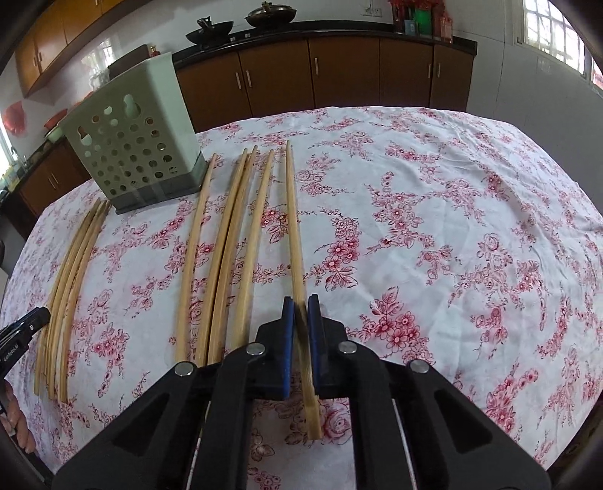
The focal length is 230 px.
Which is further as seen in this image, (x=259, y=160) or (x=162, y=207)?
(x=259, y=160)

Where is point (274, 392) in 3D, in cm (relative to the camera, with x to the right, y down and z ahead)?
(-0.9, 4.9, 6.5)

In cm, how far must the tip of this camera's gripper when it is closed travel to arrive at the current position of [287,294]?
1.4

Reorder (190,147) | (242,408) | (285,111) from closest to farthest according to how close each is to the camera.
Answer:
(242,408) → (190,147) → (285,111)

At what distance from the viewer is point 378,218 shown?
168mm

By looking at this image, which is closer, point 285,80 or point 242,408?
point 242,408

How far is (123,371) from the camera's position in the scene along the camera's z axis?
4.27 inches

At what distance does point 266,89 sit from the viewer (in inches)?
43.48

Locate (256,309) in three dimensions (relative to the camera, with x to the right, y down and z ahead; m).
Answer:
(-0.027, 0.039, 0.134)

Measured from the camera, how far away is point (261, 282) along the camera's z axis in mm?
145

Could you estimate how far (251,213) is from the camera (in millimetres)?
186

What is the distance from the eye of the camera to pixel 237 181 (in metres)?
0.209

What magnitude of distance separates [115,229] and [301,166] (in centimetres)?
22.1

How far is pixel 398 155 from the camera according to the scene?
225 millimetres

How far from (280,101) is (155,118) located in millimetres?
1260

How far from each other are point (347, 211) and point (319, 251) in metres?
0.044

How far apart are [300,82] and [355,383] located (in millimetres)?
1415

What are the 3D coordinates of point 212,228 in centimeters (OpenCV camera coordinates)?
(-7.3, -1.4, 18.1)

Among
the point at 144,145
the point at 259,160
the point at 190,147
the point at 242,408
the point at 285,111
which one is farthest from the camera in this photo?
the point at 285,111

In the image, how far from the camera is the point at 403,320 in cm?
11.8

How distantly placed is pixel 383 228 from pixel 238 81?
1.327 m

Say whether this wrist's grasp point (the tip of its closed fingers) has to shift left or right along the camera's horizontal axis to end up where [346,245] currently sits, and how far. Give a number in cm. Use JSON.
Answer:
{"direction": "right", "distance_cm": 2.9}

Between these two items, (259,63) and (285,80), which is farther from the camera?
(285,80)

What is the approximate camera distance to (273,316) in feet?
0.427

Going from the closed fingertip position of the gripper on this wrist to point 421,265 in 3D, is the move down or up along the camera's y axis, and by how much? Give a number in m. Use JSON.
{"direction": "up", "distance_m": 0.023}

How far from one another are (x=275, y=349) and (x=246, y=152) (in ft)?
0.731

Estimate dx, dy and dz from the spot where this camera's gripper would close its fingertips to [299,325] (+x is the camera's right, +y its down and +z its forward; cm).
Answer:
(-0.2, 0.7, -0.8)
